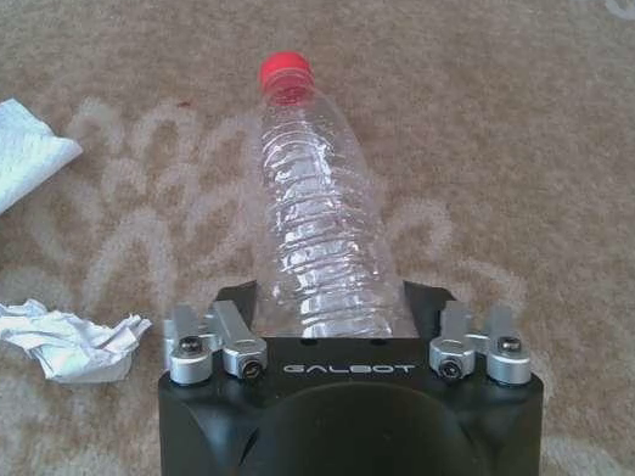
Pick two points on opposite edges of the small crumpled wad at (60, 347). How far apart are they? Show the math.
Actual span ≈ 2.7 cm
Edge pixels: (56, 381), (66, 312)
Span in the image = √((66 − 56)² + (381 − 312)²) = 70 px
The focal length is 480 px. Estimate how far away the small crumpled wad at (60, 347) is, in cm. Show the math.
Depth = focal length × actual span ÷ span in the image = 480 × 2.7 ÷ 70 = 18.5 cm
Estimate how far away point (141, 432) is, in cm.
19.3
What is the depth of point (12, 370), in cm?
20.1
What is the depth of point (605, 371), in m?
0.236
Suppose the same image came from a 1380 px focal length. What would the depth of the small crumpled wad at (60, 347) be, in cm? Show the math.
Depth = focal length × actual span ÷ span in the image = 1380 × 2.7 ÷ 70 = 53.2 cm
